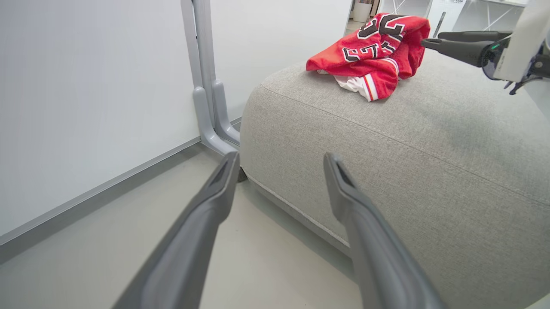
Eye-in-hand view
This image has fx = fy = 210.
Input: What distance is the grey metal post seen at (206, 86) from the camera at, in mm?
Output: 602 millimeters from the camera.
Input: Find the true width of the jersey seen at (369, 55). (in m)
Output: roughly 0.161 meters
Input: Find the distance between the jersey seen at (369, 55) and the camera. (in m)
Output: 0.325 meters or so.
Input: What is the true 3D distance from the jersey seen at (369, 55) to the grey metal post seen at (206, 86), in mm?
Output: The distance is about 442 millimeters.
